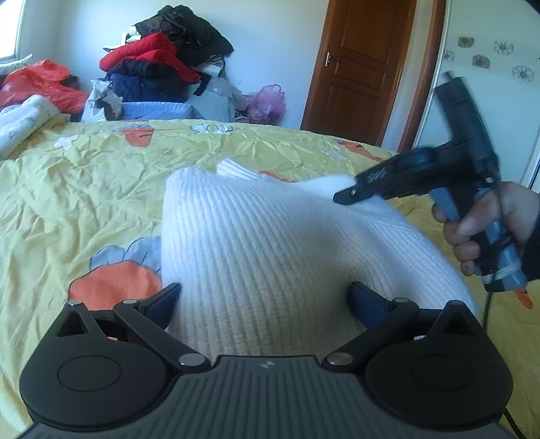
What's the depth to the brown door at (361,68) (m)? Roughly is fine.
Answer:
~1.90 m
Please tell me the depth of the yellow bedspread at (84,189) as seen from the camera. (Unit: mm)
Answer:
~267 mm
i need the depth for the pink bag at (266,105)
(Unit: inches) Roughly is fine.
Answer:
~72 in
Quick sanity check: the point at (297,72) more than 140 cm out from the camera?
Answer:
Yes
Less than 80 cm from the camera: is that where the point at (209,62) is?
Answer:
No
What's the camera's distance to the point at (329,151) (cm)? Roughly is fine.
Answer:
~57 cm
